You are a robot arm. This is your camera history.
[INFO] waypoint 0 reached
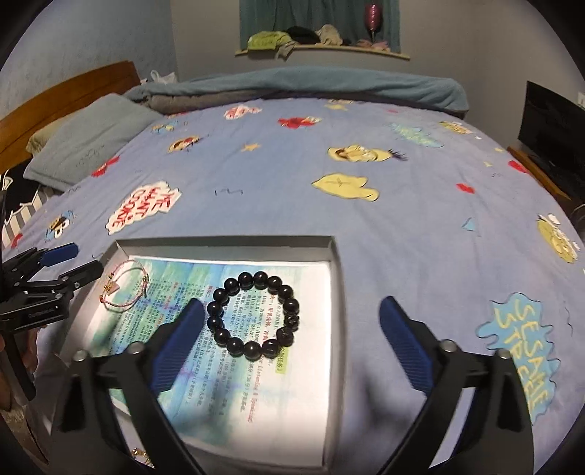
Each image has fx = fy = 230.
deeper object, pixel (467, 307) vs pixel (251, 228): pixel (251, 228)
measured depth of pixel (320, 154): 41.9 centimetres
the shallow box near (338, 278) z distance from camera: 17.7 centimetres
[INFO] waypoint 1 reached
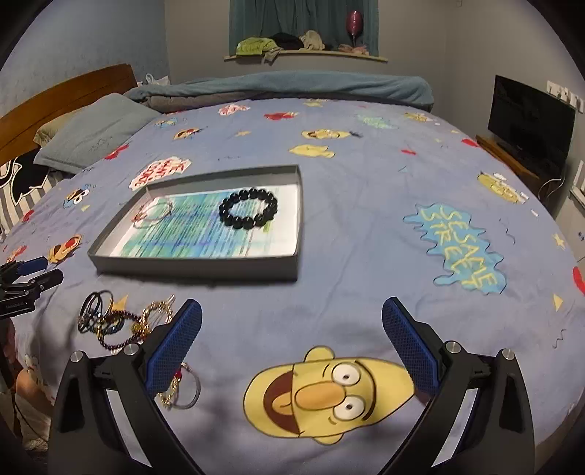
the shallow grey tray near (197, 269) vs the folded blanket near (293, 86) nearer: the shallow grey tray
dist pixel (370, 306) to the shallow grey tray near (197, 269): 16.6 centimetres
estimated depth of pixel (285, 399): 14.1 centimetres
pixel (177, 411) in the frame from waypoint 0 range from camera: 12.5 centimetres
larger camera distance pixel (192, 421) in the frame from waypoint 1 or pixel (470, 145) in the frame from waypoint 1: pixel (470, 145) in the frame from waypoint 1
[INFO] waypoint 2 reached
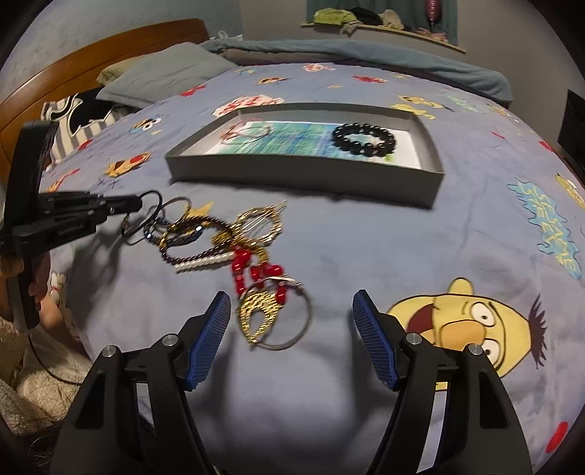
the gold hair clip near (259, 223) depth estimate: 18.2 centimetres
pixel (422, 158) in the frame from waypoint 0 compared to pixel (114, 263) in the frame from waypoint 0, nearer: pixel (114, 263) in the frame from waypoint 0
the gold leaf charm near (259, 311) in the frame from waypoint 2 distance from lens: 14.1 centimetres
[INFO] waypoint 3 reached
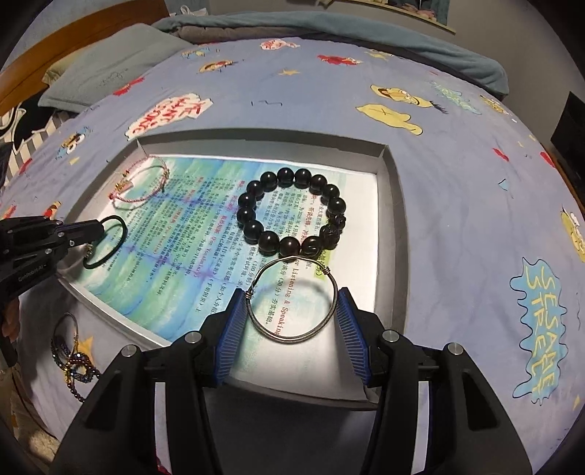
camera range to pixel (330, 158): 19.3 centimetres
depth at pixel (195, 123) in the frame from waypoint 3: 27.5 centimetres
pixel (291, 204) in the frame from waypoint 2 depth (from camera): 19.0 centimetres
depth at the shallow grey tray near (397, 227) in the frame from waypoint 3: 13.1 centimetres
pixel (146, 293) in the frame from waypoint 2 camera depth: 16.0 centimetres
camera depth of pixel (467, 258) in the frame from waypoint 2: 12.8 centimetres
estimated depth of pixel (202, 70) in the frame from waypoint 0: 165.4 centimetres
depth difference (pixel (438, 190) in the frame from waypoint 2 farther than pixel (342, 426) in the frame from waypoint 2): 6.1 centimetres
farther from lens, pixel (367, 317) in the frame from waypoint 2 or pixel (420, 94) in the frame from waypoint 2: pixel (420, 94) in the frame from waypoint 2
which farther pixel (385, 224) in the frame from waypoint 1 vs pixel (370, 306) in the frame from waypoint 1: pixel (385, 224) in the frame from waypoint 1
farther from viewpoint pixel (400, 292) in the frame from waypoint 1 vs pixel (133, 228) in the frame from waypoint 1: pixel (133, 228) in the frame from waypoint 1
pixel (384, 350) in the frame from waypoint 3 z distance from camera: 7.0 centimetres
